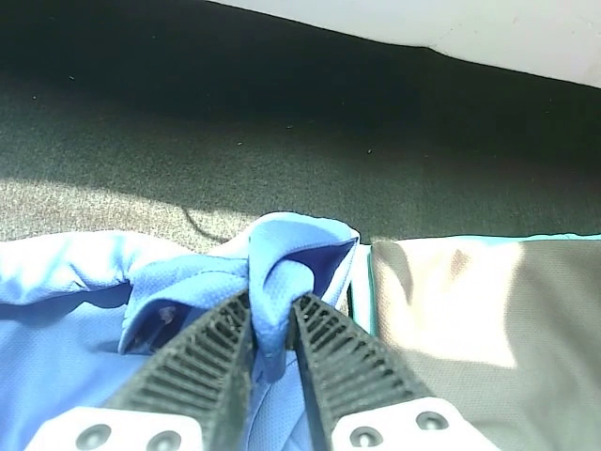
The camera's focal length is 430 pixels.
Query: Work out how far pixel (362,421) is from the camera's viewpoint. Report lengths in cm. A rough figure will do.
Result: 8 cm.
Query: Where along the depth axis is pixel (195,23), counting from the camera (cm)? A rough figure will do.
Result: 32 cm.
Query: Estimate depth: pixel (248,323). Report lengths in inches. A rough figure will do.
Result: 4 in.
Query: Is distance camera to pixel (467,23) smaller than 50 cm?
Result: Yes.
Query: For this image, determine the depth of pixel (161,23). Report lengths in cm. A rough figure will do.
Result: 32 cm.
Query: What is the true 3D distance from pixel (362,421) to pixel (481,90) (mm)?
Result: 316 mm.
